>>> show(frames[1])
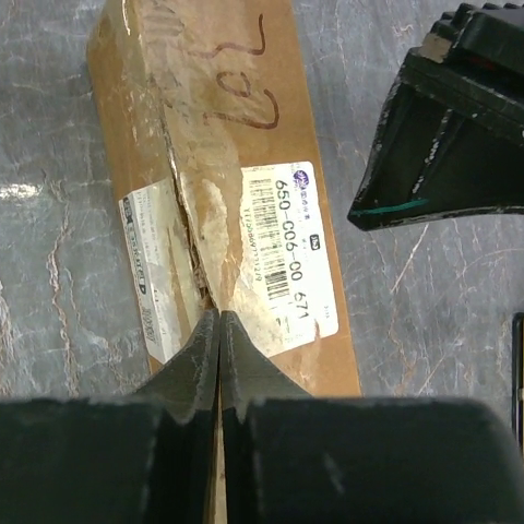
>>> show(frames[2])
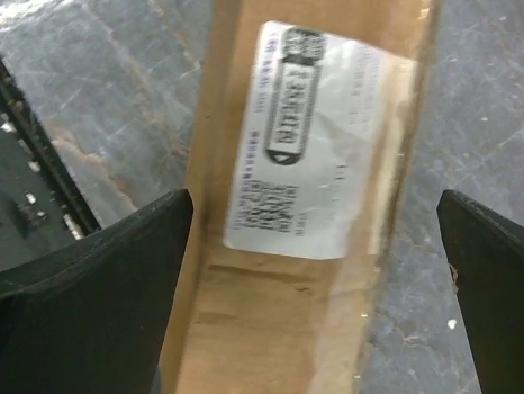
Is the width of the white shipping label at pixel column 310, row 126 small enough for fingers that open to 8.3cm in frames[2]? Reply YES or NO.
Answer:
YES.
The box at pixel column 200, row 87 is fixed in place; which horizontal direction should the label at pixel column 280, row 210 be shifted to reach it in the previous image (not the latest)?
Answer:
Left.
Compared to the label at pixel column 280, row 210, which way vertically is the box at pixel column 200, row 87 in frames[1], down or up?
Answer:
Up.
